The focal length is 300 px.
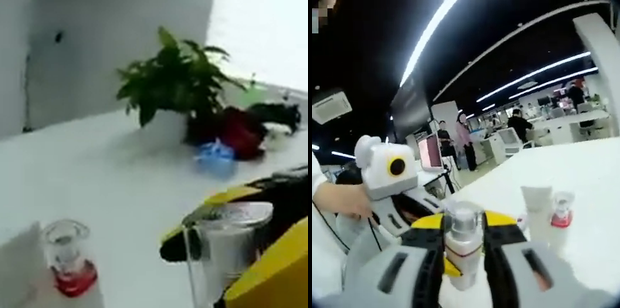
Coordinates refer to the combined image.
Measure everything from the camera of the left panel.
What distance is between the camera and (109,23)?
8.712 ft

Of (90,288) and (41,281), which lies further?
(90,288)

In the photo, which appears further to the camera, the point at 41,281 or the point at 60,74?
the point at 60,74

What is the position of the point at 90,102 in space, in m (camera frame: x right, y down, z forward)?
(-0.657, -0.525, 2.976)

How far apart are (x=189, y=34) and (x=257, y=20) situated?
553 millimetres

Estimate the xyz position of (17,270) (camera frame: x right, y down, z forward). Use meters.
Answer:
(-0.096, 0.070, 0.176)

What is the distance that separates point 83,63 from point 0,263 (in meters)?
2.981

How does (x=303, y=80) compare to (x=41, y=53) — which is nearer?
(x=303, y=80)

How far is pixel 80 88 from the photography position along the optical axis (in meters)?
2.990

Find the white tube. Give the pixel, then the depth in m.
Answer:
[28,300], 0.183 m

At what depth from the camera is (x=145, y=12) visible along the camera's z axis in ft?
8.072

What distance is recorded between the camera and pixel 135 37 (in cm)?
256.1

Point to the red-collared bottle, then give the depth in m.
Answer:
(73, 286), 0.219 m

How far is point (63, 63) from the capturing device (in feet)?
9.940

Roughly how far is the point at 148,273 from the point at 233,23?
2148 mm

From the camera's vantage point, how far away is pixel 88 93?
2951mm

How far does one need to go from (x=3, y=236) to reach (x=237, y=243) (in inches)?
20.84

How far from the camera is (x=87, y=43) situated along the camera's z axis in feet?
9.275

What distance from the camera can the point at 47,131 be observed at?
1179mm
